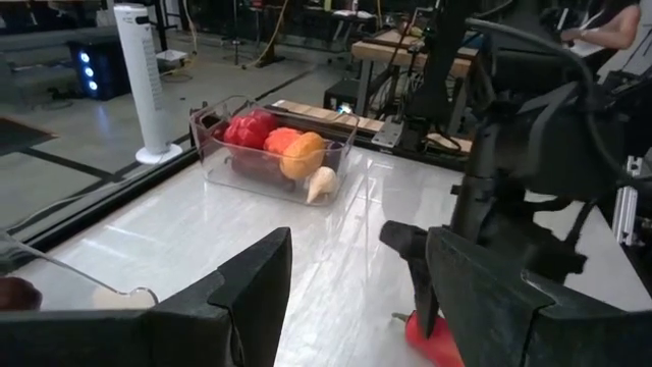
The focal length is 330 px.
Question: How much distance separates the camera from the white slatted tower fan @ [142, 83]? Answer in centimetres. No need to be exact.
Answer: 215 cm.

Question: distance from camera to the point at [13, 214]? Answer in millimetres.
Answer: 1759 mm.

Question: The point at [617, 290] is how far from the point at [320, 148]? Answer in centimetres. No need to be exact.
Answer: 47 cm.

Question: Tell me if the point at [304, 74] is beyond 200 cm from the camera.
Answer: Yes.

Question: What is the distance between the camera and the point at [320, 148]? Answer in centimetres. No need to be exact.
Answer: 55 cm.

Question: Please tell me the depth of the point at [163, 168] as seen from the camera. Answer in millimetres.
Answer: 566 mm.

